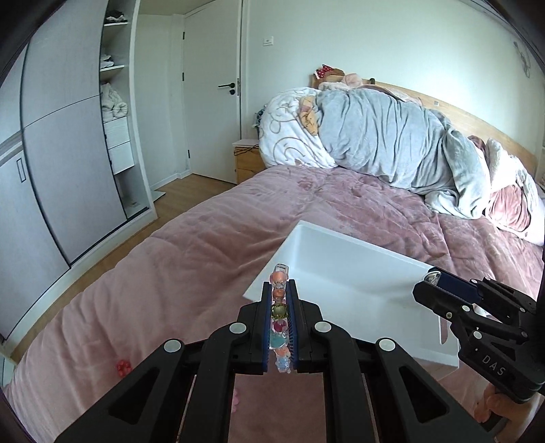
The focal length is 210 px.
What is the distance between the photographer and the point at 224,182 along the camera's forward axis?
212.5cm

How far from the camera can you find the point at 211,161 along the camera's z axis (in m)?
2.087

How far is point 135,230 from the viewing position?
4.522ft

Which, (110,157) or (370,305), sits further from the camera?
(110,157)

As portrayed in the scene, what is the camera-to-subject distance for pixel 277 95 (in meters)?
0.888

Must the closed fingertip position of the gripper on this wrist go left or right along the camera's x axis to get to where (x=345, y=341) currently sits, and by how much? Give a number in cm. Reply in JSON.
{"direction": "right", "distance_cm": 2.8}

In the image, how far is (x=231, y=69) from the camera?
4.492ft

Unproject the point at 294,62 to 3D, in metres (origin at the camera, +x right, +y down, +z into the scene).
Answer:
(0.147, -1.294, 1.173)

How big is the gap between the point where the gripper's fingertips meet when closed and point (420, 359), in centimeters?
19.5

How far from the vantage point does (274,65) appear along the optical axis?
1.250 metres

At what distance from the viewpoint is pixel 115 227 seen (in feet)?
3.992

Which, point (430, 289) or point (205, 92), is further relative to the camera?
point (205, 92)

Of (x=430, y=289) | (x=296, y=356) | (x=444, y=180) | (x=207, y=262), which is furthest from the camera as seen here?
(x=444, y=180)

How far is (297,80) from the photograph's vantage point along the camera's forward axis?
4.117 ft

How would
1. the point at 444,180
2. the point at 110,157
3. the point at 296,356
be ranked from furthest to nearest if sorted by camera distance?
the point at 110,157
the point at 444,180
the point at 296,356

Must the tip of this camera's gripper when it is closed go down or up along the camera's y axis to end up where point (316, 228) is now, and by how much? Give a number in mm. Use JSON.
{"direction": "up", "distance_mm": 46}

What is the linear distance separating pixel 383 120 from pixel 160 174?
7.234 feet

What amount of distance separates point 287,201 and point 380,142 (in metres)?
0.509

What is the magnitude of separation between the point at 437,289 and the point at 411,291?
0.782 feet

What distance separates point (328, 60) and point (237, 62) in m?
0.778

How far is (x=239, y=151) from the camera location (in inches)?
55.16

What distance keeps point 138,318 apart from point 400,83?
1.665m

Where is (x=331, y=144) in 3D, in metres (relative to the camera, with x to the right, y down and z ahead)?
(0.234, -0.373, 0.782)

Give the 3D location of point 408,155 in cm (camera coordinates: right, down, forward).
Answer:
(56.0, -33.3, 69.9)

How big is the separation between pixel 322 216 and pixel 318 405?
0.454 meters

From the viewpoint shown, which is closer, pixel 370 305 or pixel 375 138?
pixel 370 305

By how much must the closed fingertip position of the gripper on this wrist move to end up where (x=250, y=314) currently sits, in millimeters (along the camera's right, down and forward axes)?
(-11, 2, -39)
